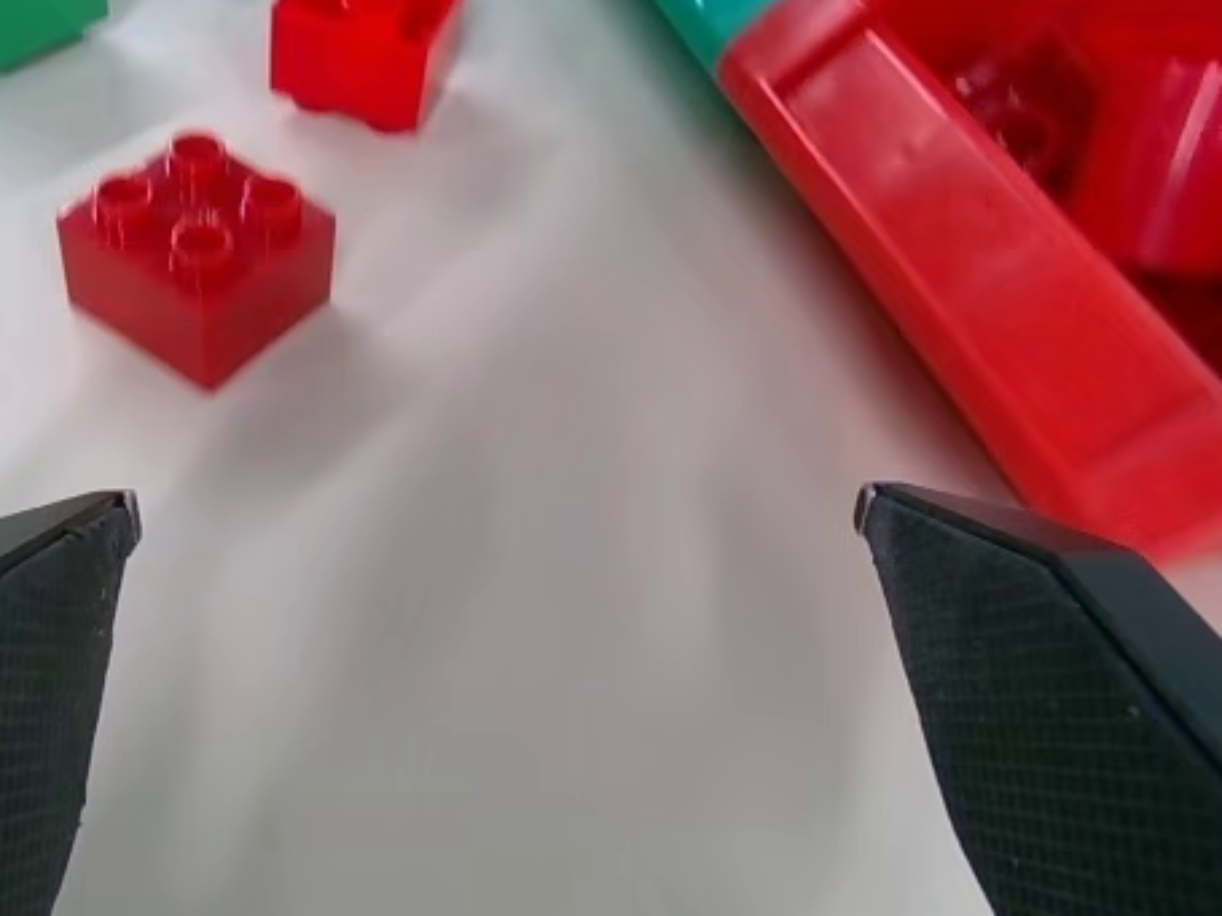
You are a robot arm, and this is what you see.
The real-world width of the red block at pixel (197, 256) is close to 3.8 cm.
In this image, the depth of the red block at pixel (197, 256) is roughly 15.8 cm.
